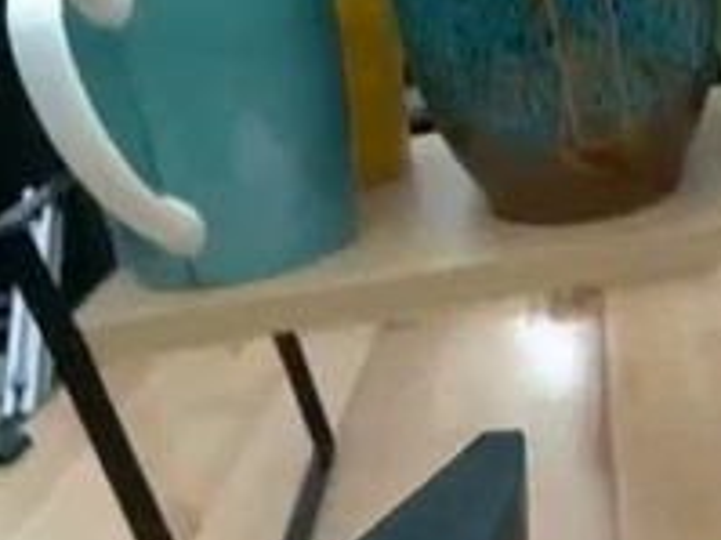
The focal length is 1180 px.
Give me the depth of pixel x=367, y=382.
about 25.8 in
Could you estimate how far pixel x=606, y=52 is from the camera?
about 12.4 in
Is pixel x=574, y=422 nearer than 30 in to the camera or not? Write 1 for yes and 0 for no.
1
What distance separates pixel x=548, y=139 from pixel x=59, y=121?
about 5.1 in
